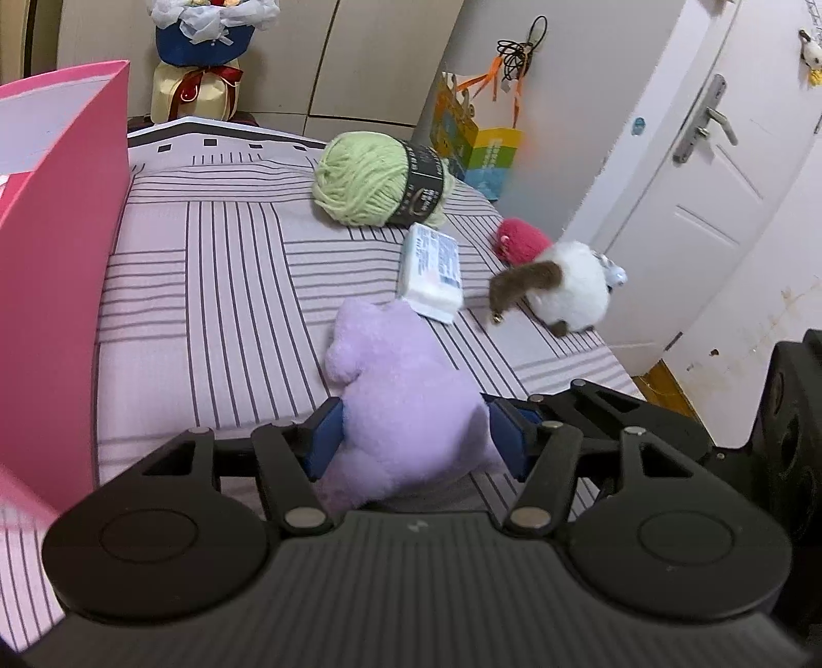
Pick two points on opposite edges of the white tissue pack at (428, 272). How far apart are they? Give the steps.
Physical span: about 4.5 cm
Edges: (399, 269), (460, 277)
Apparent span = sqrt((460 - 399)^2 + (277 - 269)^2) = 62 px
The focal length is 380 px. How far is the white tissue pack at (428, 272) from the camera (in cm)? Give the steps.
Depth = focal length * physical span / apparent span = 380 * 4.5 / 62 = 27.6 cm
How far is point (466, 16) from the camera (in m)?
0.862
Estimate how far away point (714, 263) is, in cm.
95.2
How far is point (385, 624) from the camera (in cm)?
3.6
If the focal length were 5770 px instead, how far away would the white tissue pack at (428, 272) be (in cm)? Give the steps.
Depth = focal length * physical span / apparent span = 5770 * 4.5 / 62 = 418.8 cm
